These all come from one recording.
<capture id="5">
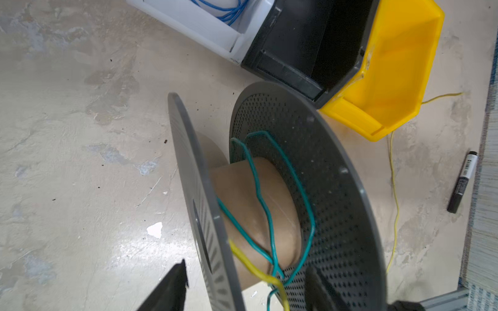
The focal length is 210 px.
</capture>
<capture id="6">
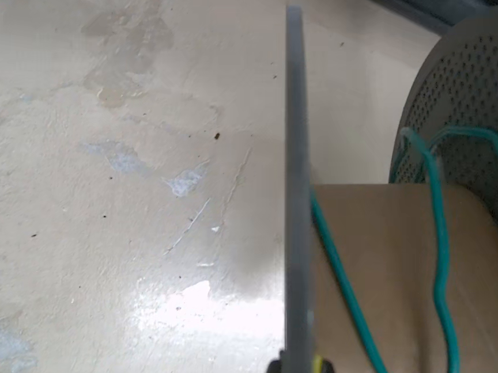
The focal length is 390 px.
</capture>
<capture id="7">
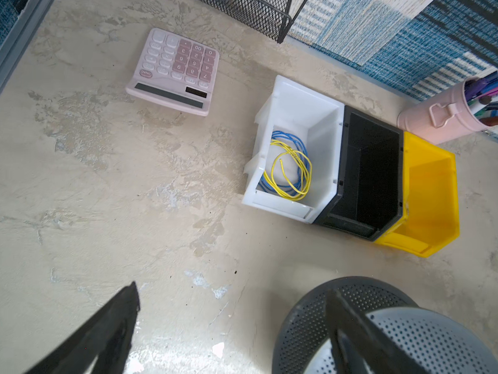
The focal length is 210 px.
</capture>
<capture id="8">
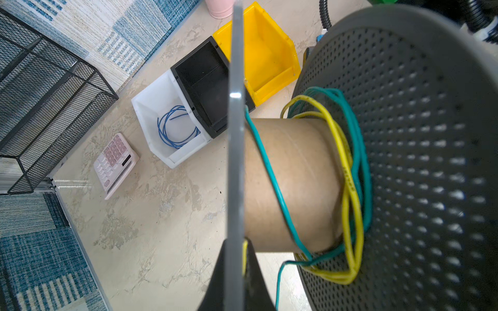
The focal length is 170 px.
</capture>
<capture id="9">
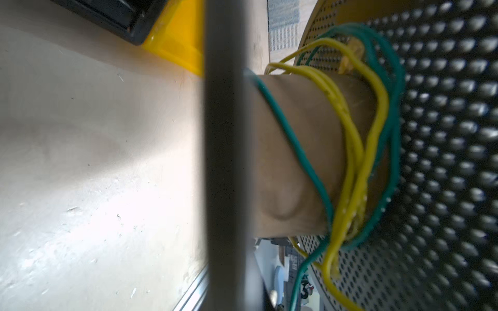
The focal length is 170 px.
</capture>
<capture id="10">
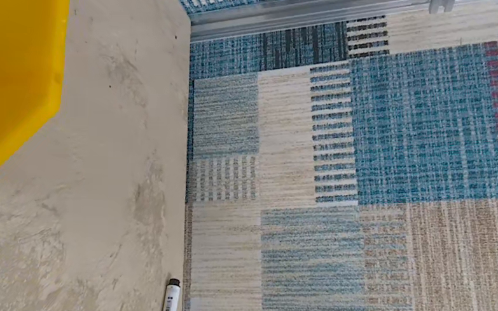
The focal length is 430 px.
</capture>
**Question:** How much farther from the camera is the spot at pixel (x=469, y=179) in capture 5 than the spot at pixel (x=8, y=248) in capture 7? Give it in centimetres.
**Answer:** 25.2 cm

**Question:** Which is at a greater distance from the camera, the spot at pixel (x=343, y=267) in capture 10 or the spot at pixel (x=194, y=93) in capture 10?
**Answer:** the spot at pixel (x=194, y=93) in capture 10

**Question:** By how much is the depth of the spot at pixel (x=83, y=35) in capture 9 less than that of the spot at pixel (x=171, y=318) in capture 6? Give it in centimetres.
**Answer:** 10.9 cm

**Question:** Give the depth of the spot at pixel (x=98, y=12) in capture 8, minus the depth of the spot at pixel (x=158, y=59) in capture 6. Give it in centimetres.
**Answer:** 18.5 cm

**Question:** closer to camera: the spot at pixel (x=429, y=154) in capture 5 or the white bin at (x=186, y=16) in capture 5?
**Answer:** the white bin at (x=186, y=16) in capture 5

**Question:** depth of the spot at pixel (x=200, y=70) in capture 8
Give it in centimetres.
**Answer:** 45.5 cm

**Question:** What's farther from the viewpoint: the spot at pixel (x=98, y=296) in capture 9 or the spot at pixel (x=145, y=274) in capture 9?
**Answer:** the spot at pixel (x=145, y=274) in capture 9

